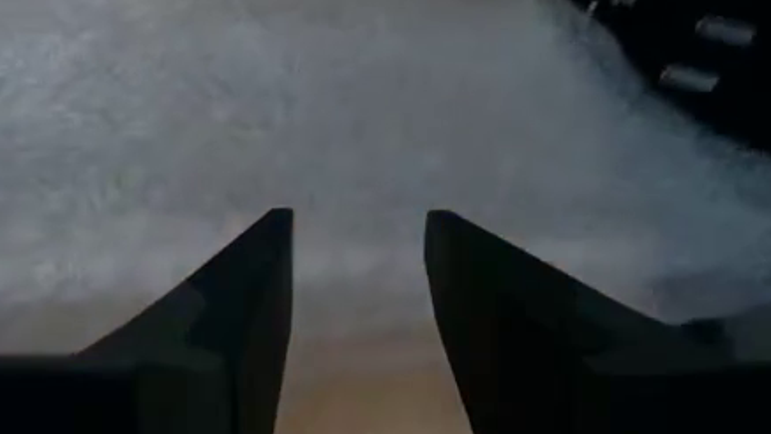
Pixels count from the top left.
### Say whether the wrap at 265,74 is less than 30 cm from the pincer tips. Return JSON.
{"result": true}

